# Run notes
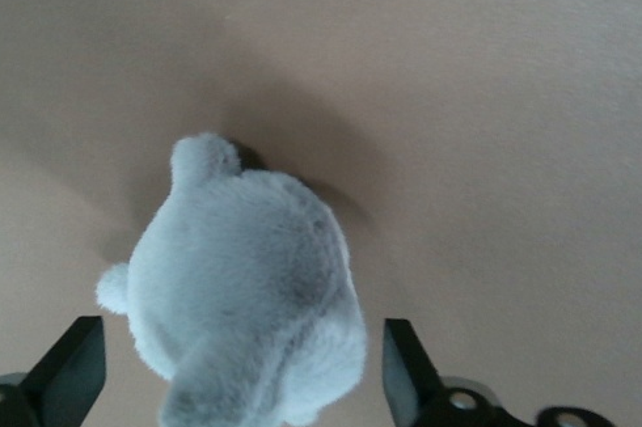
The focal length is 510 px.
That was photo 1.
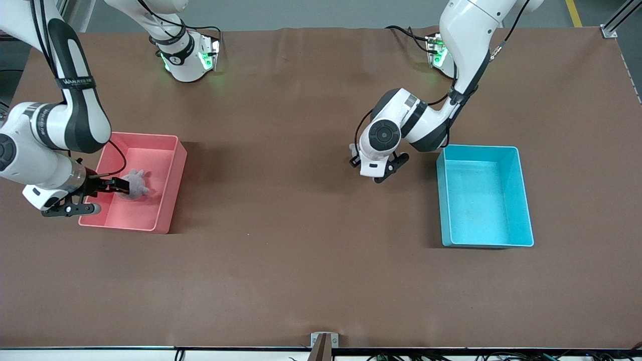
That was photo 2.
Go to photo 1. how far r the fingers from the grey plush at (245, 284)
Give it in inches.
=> 1.4
